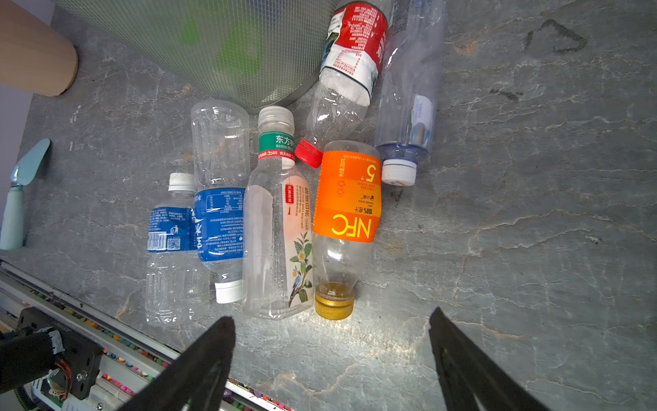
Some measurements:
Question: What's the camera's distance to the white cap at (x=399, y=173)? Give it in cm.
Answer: 21.2 centimetres

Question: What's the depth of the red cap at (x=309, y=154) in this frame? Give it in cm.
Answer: 24.7 centimetres

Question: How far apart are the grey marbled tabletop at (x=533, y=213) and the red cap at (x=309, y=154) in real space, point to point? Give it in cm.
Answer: 22.2 centimetres

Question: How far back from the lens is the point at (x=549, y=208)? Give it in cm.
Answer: 21.2 centimetres

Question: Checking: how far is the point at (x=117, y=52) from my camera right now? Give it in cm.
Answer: 40.9 centimetres

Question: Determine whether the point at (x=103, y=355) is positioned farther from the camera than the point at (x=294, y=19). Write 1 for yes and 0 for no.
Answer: 1

